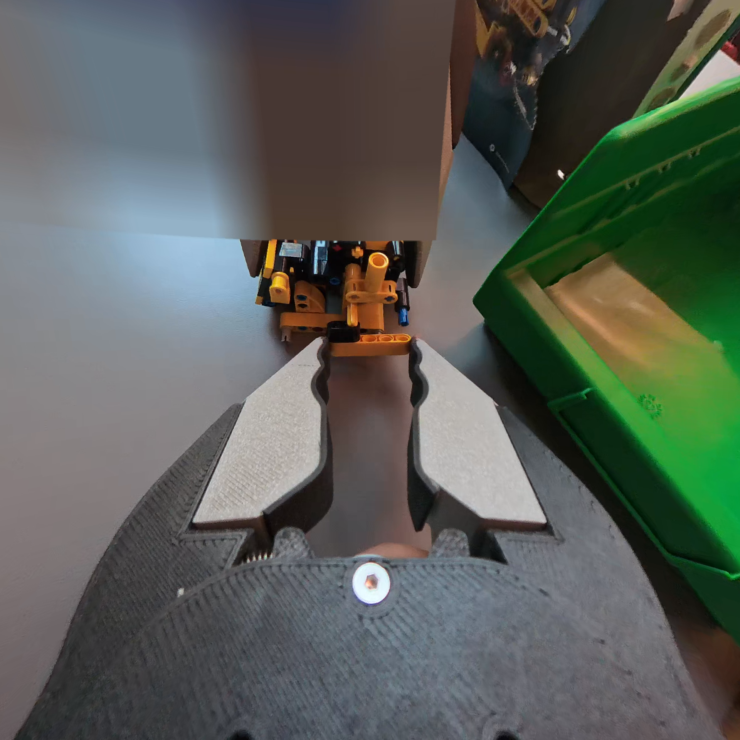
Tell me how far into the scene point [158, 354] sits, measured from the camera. The camera is 154 mm from point [158, 354].
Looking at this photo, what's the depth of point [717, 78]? That's 327 mm.
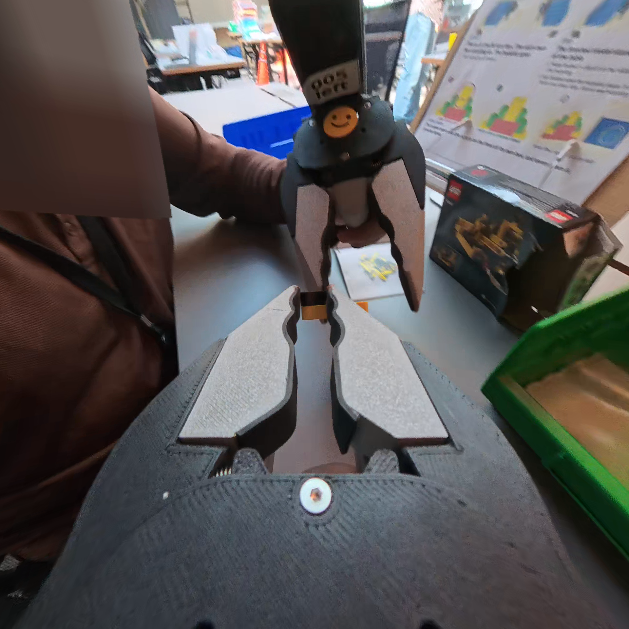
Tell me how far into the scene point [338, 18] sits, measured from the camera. The camera is 133 mm from point [338, 18].
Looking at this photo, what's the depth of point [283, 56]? That's 4562 mm.
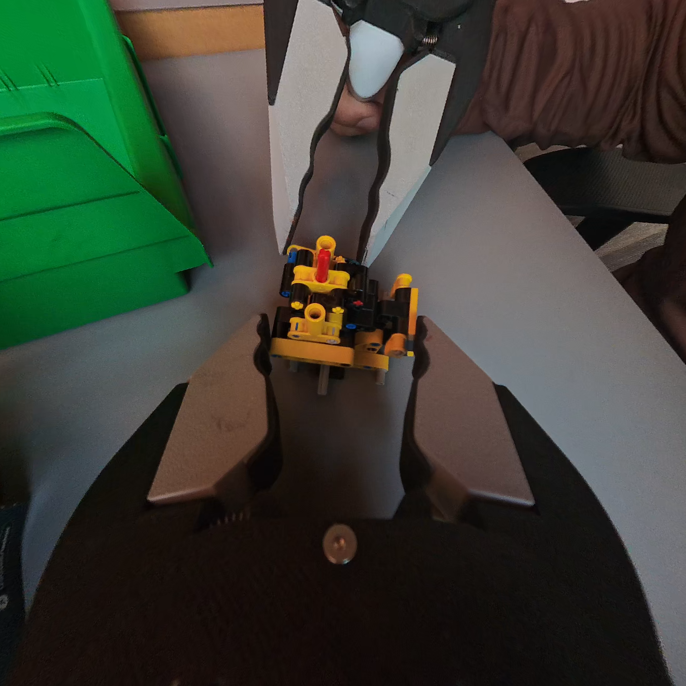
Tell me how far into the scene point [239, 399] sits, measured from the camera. The camera is 84 mm from point [239, 399].
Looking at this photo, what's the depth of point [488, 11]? That's 126 mm.
